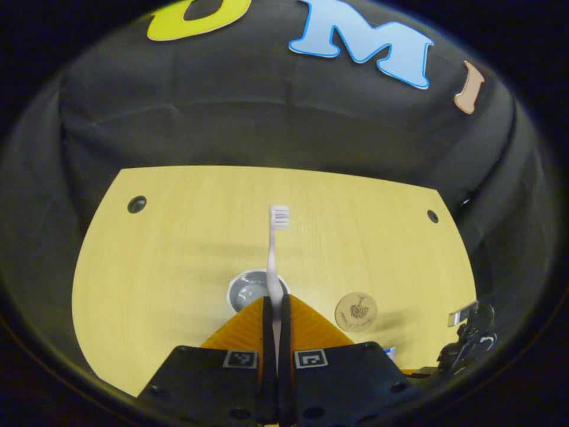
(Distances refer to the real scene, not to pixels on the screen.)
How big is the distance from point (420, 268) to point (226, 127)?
0.686 meters

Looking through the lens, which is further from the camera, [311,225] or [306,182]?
[306,182]

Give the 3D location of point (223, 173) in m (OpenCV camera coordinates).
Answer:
(-0.171, -0.129, 0.504)

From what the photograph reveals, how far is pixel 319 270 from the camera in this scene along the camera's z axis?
366 mm

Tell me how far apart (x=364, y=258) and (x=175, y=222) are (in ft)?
1.457

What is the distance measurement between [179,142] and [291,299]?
0.572 meters

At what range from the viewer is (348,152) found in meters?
0.547

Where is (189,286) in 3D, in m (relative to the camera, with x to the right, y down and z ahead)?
(-0.178, 0.159, 0.303)

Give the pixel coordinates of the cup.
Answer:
[248, 290]

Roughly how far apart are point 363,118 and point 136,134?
691mm

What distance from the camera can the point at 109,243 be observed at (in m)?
0.310

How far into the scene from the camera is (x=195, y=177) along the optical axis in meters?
0.482

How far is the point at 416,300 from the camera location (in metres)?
0.329

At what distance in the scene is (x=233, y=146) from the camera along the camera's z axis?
20.46 inches

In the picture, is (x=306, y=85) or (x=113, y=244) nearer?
(x=113, y=244)

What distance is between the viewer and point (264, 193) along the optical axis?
1.564 ft

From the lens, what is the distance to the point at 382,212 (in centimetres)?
49.3

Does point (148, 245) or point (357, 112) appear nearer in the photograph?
point (148, 245)
